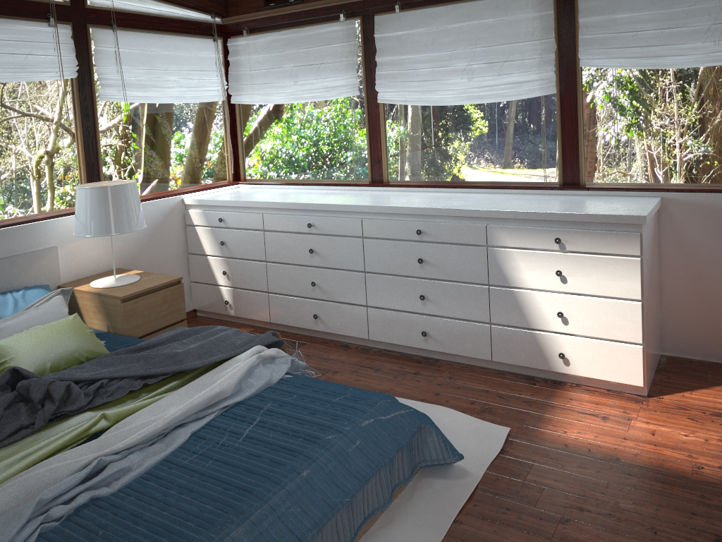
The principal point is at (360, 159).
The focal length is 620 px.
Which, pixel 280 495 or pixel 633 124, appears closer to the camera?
pixel 280 495

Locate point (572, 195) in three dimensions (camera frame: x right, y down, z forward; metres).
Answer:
(1.23, 0.21, 3.57)

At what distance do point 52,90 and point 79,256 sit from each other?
3.41ft

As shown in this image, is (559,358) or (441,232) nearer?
(559,358)

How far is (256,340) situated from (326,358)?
95 cm

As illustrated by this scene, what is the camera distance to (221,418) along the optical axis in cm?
234

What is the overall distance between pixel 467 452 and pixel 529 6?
8.06 ft

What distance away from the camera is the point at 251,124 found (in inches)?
198

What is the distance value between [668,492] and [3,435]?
2.35m

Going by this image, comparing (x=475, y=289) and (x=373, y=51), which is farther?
(x=373, y=51)

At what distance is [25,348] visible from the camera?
273 cm

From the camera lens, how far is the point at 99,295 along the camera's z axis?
3427 millimetres

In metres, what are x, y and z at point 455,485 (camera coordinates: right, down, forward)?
(0.36, 1.22, 2.31)

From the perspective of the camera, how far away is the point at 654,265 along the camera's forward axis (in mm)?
3208

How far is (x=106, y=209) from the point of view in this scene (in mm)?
3447

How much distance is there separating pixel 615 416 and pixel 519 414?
423 mm

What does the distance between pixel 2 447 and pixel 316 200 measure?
7.36 ft

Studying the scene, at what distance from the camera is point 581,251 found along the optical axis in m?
3.01

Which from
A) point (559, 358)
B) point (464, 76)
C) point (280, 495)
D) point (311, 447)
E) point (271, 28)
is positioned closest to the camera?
point (280, 495)

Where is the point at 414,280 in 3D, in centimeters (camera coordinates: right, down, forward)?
(30, 69, 352)

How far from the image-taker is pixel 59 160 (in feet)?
12.6

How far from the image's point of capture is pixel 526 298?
3.18 metres

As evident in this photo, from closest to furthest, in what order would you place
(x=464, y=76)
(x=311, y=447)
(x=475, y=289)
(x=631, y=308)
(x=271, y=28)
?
(x=311, y=447) → (x=631, y=308) → (x=475, y=289) → (x=464, y=76) → (x=271, y=28)
